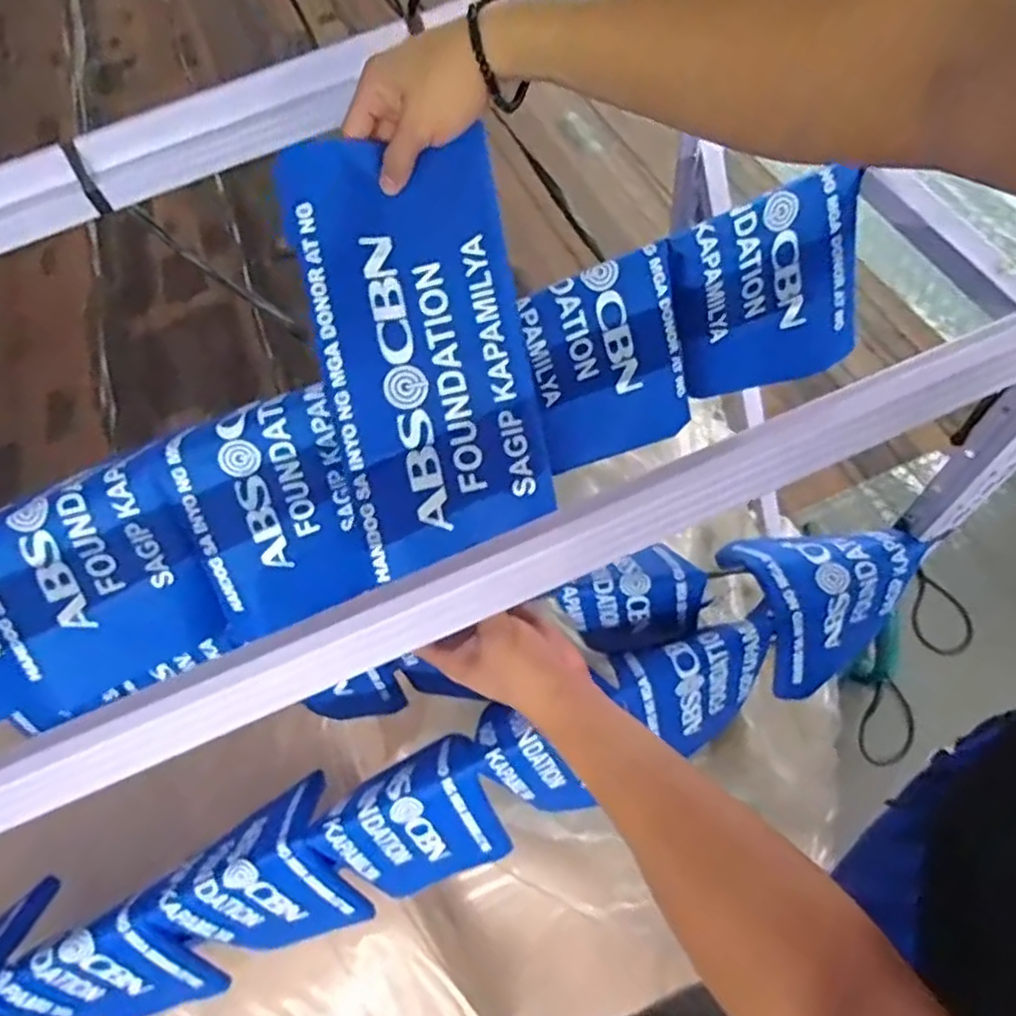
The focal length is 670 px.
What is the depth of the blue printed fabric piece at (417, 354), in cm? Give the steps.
Opposite edges: (331, 135), (417, 570)
Actual span: about 30.6 cm
Apparent span = sqrt((417 - 331)^2 + (570 - 135)^2) = 443 px
Distance = focal length * actual span / apparent span = 670 * 30.6 / 443 = 46.3 cm
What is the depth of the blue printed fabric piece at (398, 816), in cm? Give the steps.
Opposite edges: (310, 843), (479, 774)
Actual span: about 18.5 cm
Apparent span = sqrt((479 - 310)^2 + (843 - 774)^2) = 183 px
Distance = focal length * actual span / apparent span = 670 * 18.5 / 183 = 67.7 cm
